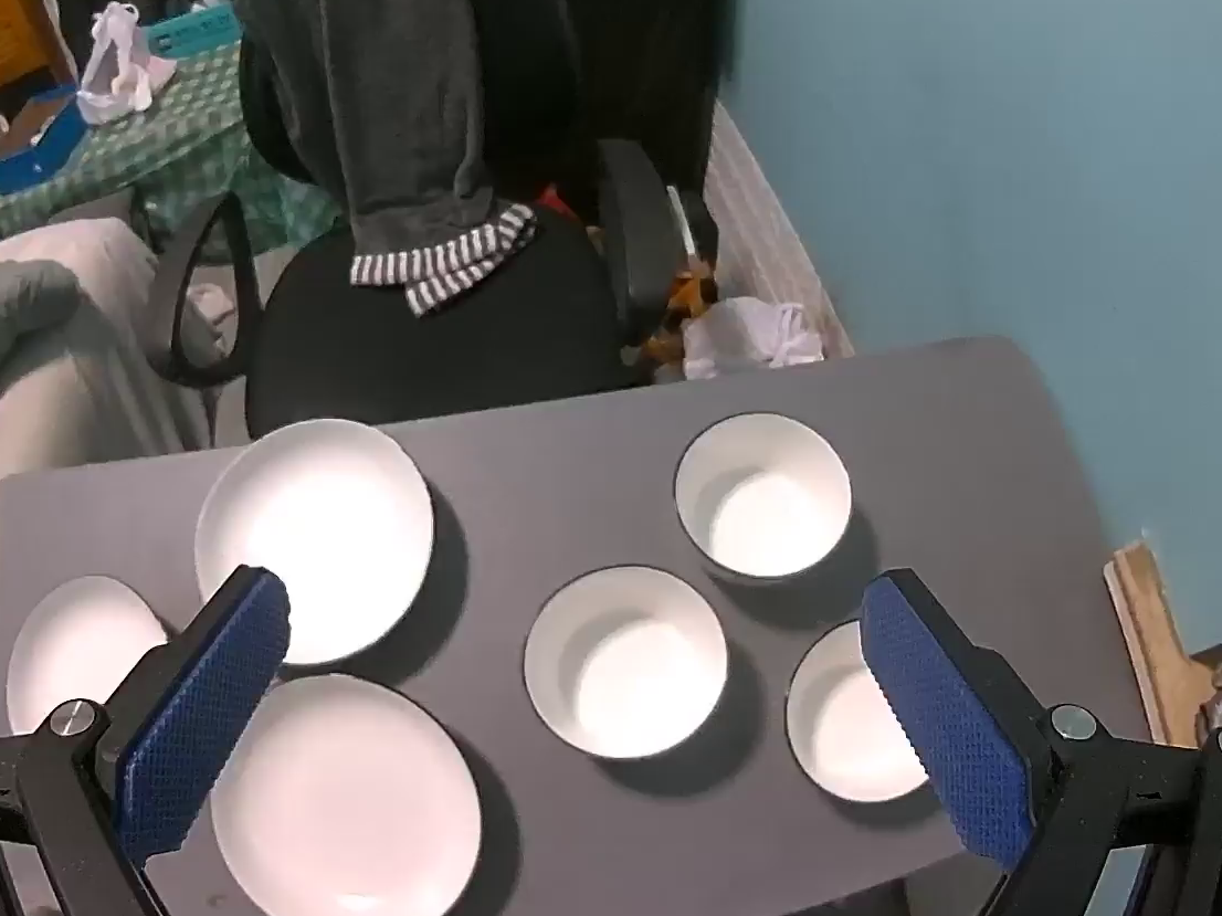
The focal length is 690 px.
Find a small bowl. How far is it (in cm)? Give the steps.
Position in the image: (761, 488)
Edges: (694, 542), (832, 450)
Apparent span = √((832 - 694)² + (542 - 450)²) = 166 px
Physical span ≈ 10.5 cm
Distance from the camera = focal length · physical span / apparent span = 690 · 10.5 / 166 = 43.6 cm
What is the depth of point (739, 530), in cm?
42.9
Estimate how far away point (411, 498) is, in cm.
42.6
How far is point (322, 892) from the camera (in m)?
0.305
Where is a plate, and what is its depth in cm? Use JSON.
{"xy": [326, 504], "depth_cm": 43.9}
